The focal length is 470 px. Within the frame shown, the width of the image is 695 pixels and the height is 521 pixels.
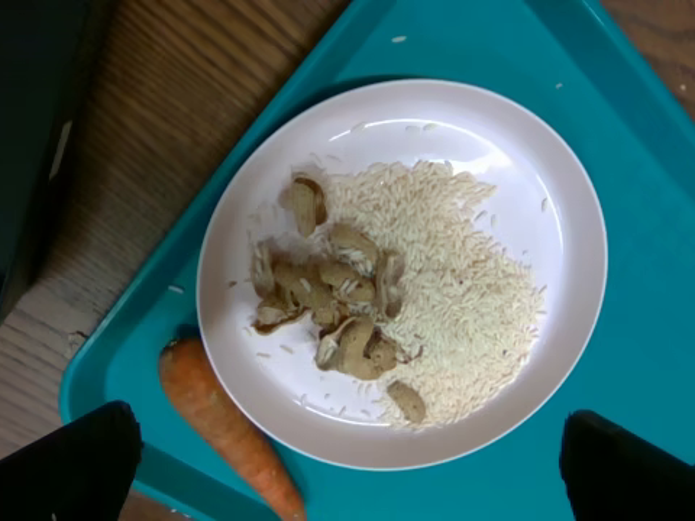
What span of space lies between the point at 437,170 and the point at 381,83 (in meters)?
0.048

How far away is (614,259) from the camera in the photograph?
240 millimetres

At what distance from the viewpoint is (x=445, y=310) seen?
217 millimetres

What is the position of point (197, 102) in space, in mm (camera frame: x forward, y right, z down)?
(196, -62, -66)

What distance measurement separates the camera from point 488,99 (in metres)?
0.187

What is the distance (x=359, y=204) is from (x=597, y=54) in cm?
12.1

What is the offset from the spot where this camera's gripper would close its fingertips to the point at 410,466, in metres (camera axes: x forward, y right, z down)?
(0.143, 0.032, 0.071)

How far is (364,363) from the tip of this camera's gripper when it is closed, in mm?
119

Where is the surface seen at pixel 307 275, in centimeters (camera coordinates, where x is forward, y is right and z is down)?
(20.3, -1.7, 0.7)

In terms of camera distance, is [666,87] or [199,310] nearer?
[199,310]

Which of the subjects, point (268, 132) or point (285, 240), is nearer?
point (268, 132)

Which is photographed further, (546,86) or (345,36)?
(546,86)

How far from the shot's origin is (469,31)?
198 mm

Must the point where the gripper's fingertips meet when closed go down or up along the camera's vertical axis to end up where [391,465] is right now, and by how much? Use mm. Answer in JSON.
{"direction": "down", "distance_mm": 70}

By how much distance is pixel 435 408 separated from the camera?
0.810 feet

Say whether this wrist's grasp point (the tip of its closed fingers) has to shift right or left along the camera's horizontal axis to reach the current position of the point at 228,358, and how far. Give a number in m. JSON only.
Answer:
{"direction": "left", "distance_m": 0.054}

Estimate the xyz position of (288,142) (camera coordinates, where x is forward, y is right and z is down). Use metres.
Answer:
(0.191, -0.024, -0.048)

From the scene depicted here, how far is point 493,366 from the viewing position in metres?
0.243

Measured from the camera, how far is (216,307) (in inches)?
8.19

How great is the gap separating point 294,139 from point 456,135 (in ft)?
0.233

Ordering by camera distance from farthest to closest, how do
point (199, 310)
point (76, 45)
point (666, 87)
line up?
point (666, 87) > point (199, 310) > point (76, 45)

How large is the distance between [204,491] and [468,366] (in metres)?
0.152

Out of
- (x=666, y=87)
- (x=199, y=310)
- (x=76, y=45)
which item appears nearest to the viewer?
(x=76, y=45)

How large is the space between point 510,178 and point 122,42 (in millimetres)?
173

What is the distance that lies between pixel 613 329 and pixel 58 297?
280 mm

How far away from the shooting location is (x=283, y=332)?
0.224m

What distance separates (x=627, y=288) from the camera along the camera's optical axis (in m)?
0.247
